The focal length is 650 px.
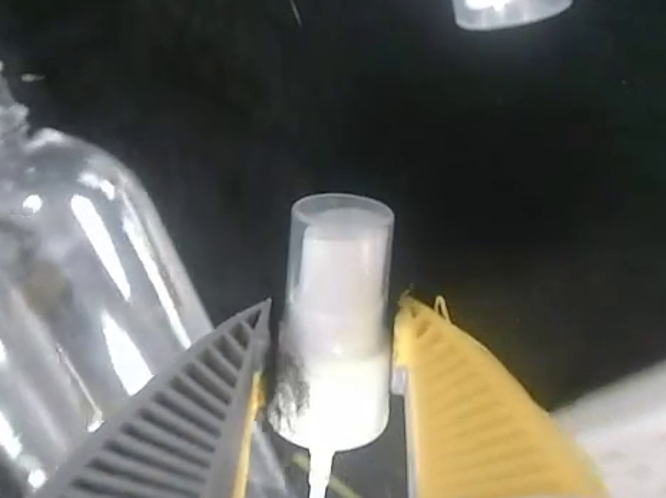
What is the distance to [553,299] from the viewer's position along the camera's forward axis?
0.143 metres

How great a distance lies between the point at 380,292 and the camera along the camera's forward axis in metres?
0.123

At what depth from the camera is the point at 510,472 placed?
0.089 metres

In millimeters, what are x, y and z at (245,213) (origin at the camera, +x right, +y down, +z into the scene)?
(-19, -8, 141)

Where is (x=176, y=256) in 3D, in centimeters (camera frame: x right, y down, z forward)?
(-3.5, 0.2, 14.7)

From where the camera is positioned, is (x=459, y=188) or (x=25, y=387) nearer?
(x=459, y=188)

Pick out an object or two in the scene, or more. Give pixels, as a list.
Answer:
- open-necked clear bottle (33, 281)

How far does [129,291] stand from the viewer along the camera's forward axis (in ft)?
0.498

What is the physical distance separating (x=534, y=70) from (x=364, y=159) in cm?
3.7

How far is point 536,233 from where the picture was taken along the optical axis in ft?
0.450

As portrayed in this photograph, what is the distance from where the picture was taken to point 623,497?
15.7 cm

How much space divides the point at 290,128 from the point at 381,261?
34mm

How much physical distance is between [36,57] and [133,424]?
78mm

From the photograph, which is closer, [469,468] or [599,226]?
[469,468]

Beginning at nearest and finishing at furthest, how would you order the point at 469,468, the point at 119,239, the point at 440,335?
the point at 469,468 → the point at 440,335 → the point at 119,239

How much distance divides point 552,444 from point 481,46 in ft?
0.238

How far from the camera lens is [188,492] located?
0.291 ft

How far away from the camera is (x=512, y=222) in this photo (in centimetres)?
13.6
